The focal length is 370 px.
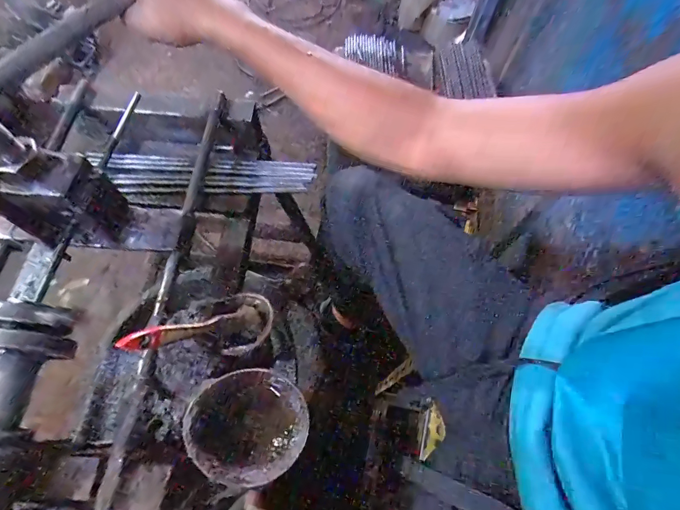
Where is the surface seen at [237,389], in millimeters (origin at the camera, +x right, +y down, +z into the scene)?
(-117, 154, 423)

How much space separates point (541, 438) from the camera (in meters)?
0.371

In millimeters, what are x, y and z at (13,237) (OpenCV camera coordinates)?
(-382, -20, 432)

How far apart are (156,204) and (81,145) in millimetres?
151

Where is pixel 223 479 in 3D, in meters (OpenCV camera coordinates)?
(-0.118, 0.229, 0.377)

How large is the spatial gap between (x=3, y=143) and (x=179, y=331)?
229mm

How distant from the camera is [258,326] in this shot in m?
0.458

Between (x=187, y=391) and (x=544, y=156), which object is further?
(x=187, y=391)

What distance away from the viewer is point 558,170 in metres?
0.325

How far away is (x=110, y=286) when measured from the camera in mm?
1204

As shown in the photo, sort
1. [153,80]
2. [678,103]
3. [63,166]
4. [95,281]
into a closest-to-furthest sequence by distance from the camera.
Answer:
[678,103]
[63,166]
[153,80]
[95,281]

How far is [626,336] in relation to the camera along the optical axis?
34.3 centimetres

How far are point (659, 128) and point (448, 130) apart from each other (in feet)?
0.503

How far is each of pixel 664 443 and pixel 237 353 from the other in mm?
421

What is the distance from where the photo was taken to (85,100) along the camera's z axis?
0.533m

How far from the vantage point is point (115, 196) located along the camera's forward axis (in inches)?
15.79

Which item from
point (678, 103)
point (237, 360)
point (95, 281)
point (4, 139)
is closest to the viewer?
point (678, 103)

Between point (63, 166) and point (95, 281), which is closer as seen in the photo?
point (63, 166)

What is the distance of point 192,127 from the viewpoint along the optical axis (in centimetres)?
55.9

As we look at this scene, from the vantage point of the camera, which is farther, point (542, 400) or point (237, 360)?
point (237, 360)

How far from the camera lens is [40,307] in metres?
0.355

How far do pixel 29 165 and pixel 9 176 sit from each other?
20 mm

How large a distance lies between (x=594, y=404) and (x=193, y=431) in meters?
0.397
